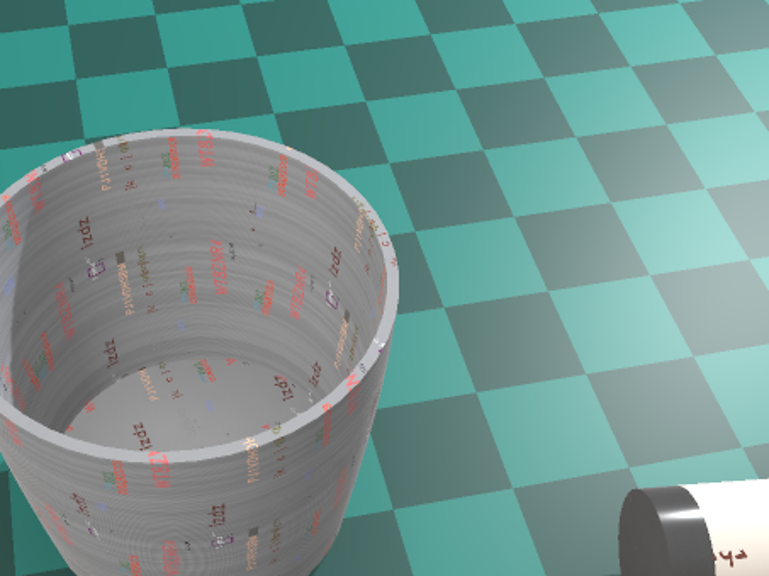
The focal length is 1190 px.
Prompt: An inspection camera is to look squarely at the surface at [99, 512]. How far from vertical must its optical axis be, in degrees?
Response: 85

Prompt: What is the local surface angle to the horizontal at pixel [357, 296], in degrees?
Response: 85

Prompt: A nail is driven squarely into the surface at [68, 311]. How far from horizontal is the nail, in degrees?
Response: 6

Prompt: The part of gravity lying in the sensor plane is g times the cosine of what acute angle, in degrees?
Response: 47

